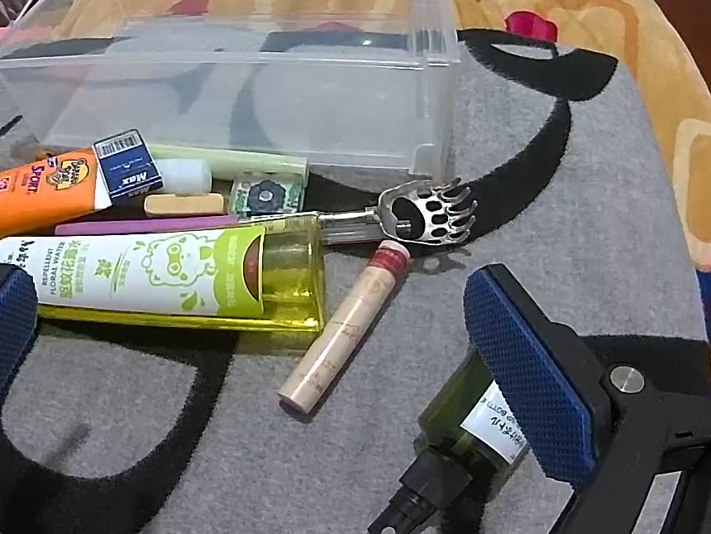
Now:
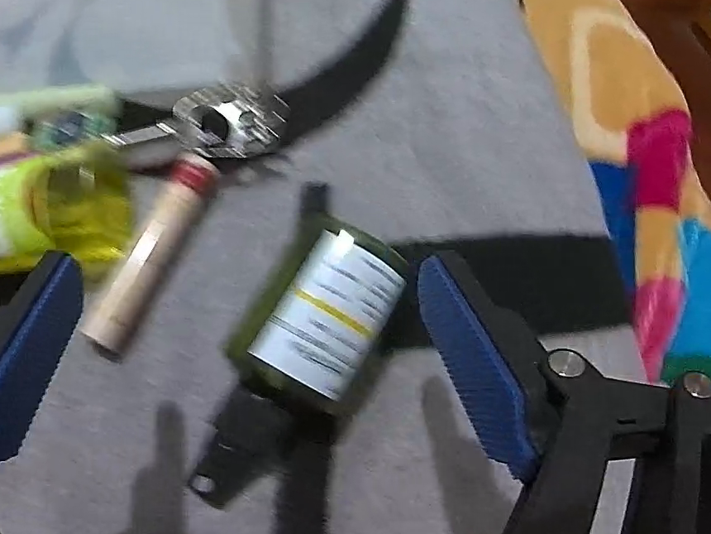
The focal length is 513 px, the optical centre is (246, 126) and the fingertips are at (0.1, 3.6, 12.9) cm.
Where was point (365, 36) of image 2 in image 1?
[532, 142]
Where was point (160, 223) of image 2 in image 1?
[357, 298]
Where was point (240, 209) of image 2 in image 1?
[424, 293]
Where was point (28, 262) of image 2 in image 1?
[225, 322]
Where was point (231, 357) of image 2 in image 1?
[426, 425]
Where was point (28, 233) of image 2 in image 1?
[240, 297]
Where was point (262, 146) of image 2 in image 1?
[450, 239]
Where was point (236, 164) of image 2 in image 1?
[424, 251]
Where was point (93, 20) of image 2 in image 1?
[277, 88]
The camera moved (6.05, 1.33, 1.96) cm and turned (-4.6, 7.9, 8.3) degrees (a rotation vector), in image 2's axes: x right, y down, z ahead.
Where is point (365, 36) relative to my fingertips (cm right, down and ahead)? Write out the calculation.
Match in image 1: (532, 142)
Lens distortion: too large to triangulate
Depth by eye ≈ 24.3 cm
Right of the camera ≈ 5.8 cm
Down from the camera ≈ -4.4 cm
From the fingertips = (right, down, depth) - fingertips = (5.8, -4.4, 24.3) - (0.1, 3.6, 12.9) = (5.7, -8.0, 11.4) cm
Between the fingers? no
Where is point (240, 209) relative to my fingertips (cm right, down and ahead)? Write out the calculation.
Match in image 1: (424, 293)
Lens distortion: too large to triangulate
Depth by eye ≈ 20.4 cm
Right of the camera = (x - centre x) × depth / focal length = (240 - 246) × 20.4 / 513 = -0.2 cm
Down from the camera = (y - centre y) × depth / focal length = (209 - 126) × 20.4 / 513 = 3.3 cm
From the fingertips = (right, down, depth) - fingertips = (-0.2, 3.3, 20.4) - (0.1, 3.6, 12.9) = (-0.3, -0.3, 7.5) cm
Between the fingers? no
